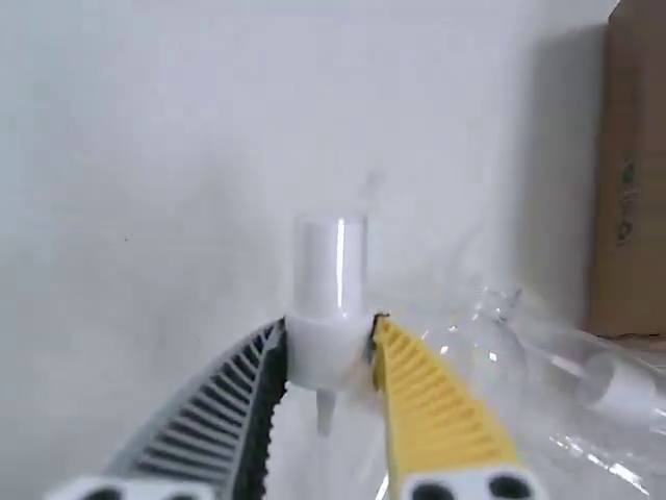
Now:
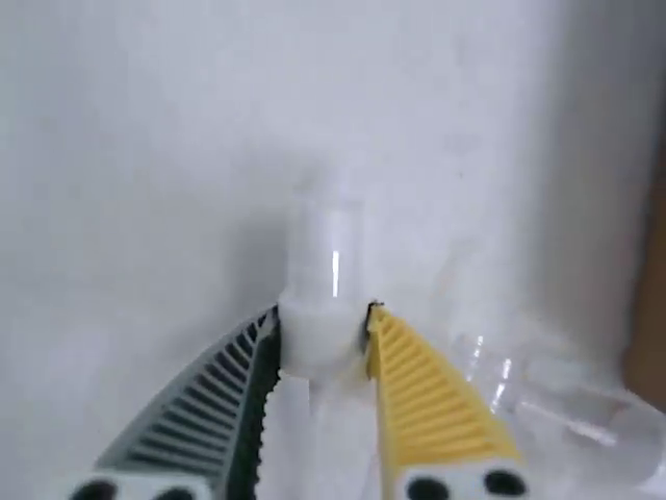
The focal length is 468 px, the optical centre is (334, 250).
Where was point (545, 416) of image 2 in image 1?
[532, 352]
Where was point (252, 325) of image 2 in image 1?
on the gripper
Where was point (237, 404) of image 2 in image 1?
on the gripper
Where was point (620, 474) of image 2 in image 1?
[592, 404]
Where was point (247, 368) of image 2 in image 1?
on the gripper
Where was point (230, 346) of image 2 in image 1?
on the gripper
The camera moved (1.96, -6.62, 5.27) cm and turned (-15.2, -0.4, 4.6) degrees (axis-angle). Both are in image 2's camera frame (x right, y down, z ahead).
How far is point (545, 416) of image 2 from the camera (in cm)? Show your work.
In image 1: (532, 352)
Lens distortion: small
With the camera's turn undone = (532, 352) rotated by (15.2, 0.4, -4.6) degrees = (535, 210)
Parallax in y = 210 - 416 = -206 px
Pixels from centre = 210 - 250 = -40 px
Depth = (focal length * move down - pixels from centre * move ahead) / parallax = (468 * (-6.62) - (-40) * 5.27) / (-206) = (-3098.16 - (-210.8)) / (-206) = -2887.36 / (-206) = 14.0 cm
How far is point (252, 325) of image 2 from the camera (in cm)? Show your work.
In image 1: it moves with the camera, so can't triangulate
Depth ≈ 11.9 cm
